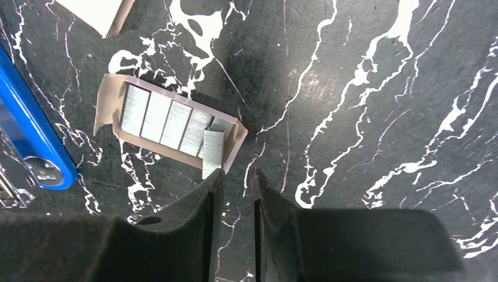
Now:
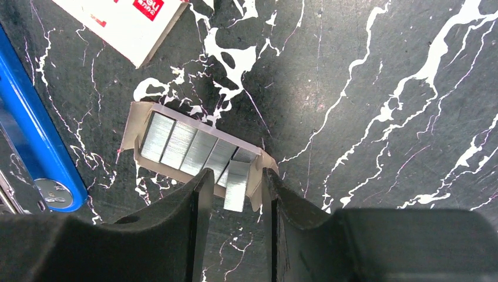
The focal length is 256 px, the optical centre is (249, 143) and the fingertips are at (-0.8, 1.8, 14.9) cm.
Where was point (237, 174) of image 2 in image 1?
[214, 144]
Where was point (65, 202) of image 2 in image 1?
[56, 180]
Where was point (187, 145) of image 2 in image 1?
[164, 118]
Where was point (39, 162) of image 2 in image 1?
[27, 140]
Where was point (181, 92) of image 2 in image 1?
[154, 63]
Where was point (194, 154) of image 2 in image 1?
[172, 126]
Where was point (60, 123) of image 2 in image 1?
[43, 101]
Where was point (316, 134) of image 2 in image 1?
[292, 101]
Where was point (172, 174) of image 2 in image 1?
[153, 147]
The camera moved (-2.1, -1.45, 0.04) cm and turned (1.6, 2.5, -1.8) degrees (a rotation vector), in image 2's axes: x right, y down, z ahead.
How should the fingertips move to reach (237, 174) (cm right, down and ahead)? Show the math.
Same point in image 1: (214, 144)
Lens distortion: small
Corrected for the turn = (214, 144) rotated by (-1.6, -2.5, 1.8) degrees = (202, 150)
Disparity in x = 202 - 237 = -35 px
Pixels from centre = 202 - 249 = -47 px
Depth = (focal length · move right - pixels from centre · move ahead) / disparity = (256 · (-2.1) - (-47) · 0.04) / (-35) = (-537.6 - (-1.88)) / (-35) = -535.72 / (-35) = 15.3 cm
Right of the camera = (x - centre x) · depth / focal length = (237 - 249) · 15.3 / 256 = -0.7 cm
Down from the camera = (y - centre y) · depth / focal length = (174 - 143) · 15.3 / 256 = 1.9 cm
Offset = (right, down, depth) - fingertips = (-0.7, 1.9, 15.3) - (-0.8, 1.8, 14.9) = (0.1, 0.1, 0.4) cm
Is that point where the fingertips would close? yes
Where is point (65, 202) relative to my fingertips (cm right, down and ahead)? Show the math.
Same point in image 1: (56, 180)
Lens distortion: small
Corrected for the turn = (56, 180) rotated by (-1.6, -2.5, 1.8) degrees = (36, 182)
Disparity in x = 36 - 65 = -29 px
Pixels from centre = 36 - 249 = -213 px
Depth = (focal length · move right - pixels from centre · move ahead) / disparity = (256 · (-2.1) - (-213) · 0.04) / (-29) = (-537.6 - (-8.52)) / (-29) = -529.08 / (-29) = 18.2 cm
Right of the camera ≈ -13.3 cm
Down from the camera ≈ 4.2 cm
Offset = (right, down, depth) - fingertips = (-13.3, 4.2, 18.2) - (-0.8, 1.8, 14.9) = (-12.5, 2.4, 3.3) cm
Is that point where the fingertips would close? no
